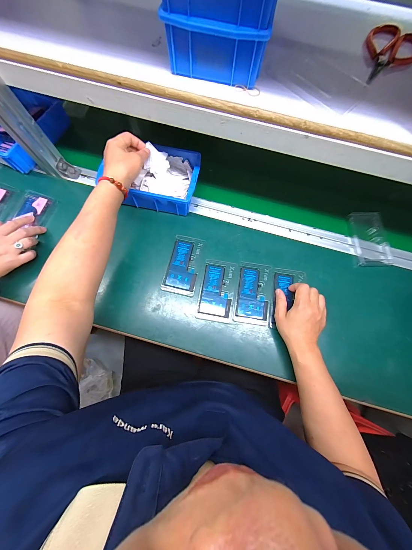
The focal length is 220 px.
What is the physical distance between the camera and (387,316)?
45.9 cm

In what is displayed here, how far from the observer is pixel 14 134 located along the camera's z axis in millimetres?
406

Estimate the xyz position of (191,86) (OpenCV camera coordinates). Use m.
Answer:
(-0.033, -0.416, 0.476)

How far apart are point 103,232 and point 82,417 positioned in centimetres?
26.0

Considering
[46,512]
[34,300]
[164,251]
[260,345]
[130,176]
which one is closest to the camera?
[46,512]

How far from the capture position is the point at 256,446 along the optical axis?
0.251 meters

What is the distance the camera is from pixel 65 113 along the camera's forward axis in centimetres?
53.3

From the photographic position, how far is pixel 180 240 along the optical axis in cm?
47.5

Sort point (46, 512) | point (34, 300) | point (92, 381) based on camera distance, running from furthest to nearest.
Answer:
point (92, 381)
point (34, 300)
point (46, 512)

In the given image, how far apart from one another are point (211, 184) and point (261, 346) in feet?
1.687

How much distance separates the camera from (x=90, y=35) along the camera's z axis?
0.422 m

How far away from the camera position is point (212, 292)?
0.447 metres

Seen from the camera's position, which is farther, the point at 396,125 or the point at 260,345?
the point at 260,345

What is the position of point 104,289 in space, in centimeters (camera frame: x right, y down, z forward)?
(-21.4, 3.0, 45.4)

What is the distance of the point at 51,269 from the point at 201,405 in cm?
29.6

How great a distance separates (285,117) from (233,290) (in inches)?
11.63

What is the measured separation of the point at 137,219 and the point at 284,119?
35.2cm

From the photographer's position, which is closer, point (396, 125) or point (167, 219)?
point (396, 125)

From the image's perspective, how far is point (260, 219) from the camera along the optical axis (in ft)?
1.669

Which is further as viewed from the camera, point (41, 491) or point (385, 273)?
point (385, 273)

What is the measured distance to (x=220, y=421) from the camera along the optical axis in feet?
0.923

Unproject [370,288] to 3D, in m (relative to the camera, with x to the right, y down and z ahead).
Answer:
(0.359, 0.029, 0.472)

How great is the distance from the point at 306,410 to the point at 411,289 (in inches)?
14.11
